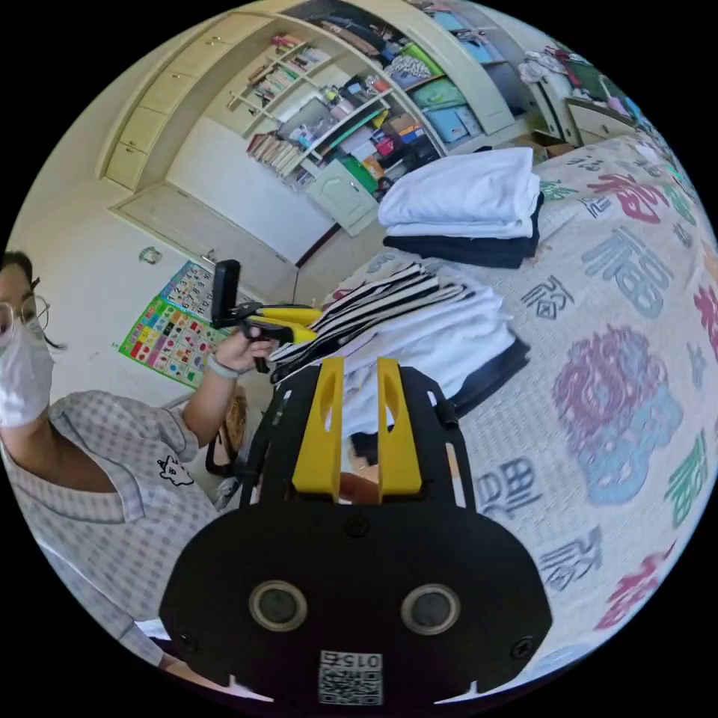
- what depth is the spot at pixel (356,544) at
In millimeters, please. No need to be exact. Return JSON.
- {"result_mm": 41}
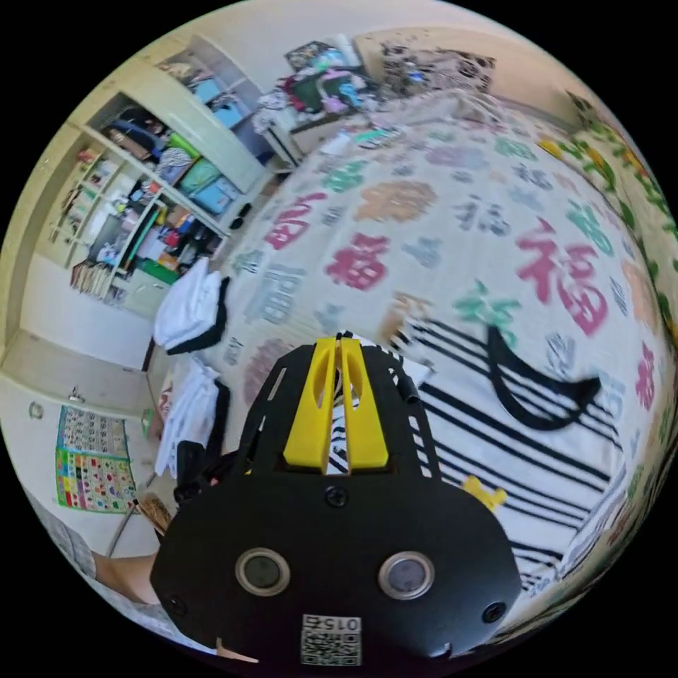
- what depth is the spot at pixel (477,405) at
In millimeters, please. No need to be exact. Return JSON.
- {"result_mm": 254}
